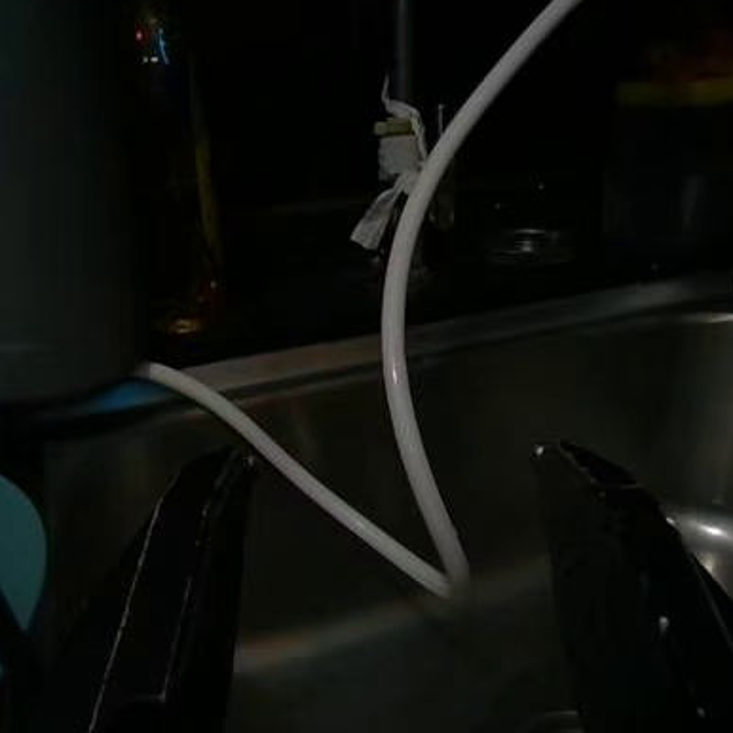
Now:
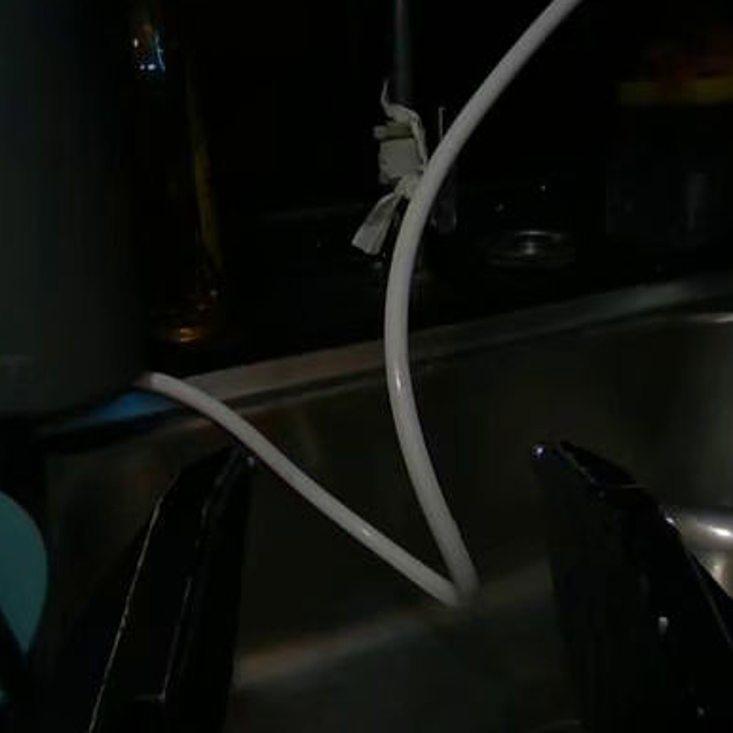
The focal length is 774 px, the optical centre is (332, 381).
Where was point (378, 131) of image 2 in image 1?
[379, 128]
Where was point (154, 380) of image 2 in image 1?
[152, 370]
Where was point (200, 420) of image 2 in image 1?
[197, 410]
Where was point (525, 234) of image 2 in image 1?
[522, 232]
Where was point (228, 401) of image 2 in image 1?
[225, 392]
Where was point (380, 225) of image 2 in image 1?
[379, 220]
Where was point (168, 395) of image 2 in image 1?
[165, 386]
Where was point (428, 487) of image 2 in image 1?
[422, 478]
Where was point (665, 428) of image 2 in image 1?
[658, 426]
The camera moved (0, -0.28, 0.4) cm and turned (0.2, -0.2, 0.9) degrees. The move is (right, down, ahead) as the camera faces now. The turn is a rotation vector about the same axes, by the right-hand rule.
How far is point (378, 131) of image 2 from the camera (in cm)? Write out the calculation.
In image 1: (379, 128)
Lens distortion: small
Corrected for the turn = (379, 128) rotated by (-0.2, 0.2, -0.9) degrees = (378, 130)
Parallax in y = 130 − 131 = -1 px, too small to triangulate
Depth ≈ 49.8 cm
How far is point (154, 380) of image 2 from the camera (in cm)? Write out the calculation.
In image 1: (152, 370)
Lens distortion: small
Corrected for the turn = (152, 370) rotated by (-0.2, 0.2, -0.9) degrees = (155, 376)
Parallax in y = 376 − 380 = -4 px, too small to triangulate
Depth ≈ 43.8 cm
